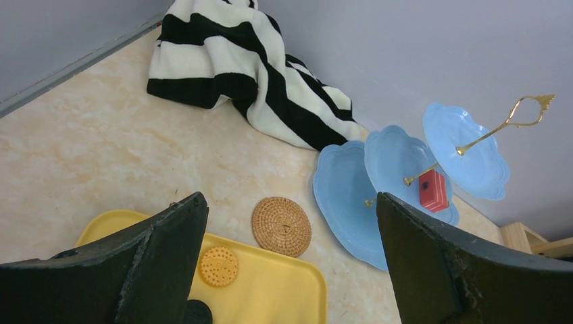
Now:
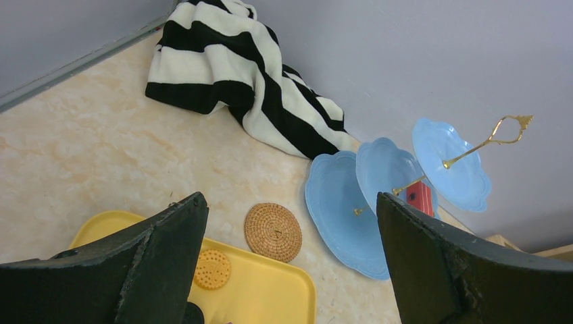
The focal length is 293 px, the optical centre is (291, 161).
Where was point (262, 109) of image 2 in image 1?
[266, 101]
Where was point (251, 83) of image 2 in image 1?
[253, 74]
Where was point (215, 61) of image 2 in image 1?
[216, 53]
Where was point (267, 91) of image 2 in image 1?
[270, 82]
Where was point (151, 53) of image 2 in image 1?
[151, 49]
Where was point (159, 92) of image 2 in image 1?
[161, 88]
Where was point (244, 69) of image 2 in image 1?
[245, 61]
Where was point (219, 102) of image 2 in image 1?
[222, 95]
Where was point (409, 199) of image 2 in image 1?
[421, 189]
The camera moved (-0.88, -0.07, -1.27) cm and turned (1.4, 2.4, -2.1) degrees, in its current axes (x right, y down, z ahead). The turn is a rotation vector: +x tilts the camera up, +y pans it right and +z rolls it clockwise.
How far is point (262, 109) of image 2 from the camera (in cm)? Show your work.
In image 1: (266, 101)
Lens distortion: small
Without the rotation = (266, 101) rotated by (-1.4, -2.4, 2.1) degrees = (256, 107)
Shift in x = 256 − 262 = -6 px, too small to triangulate
Estimated depth ≈ 52.5 cm
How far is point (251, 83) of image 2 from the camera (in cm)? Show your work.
In image 1: (253, 74)
Lens distortion: small
Without the rotation = (253, 74) rotated by (-1.4, -2.4, 2.1) degrees = (244, 80)
Shift in x = 244 − 251 = -7 px, too small to triangulate
Estimated depth ≈ 48.5 cm
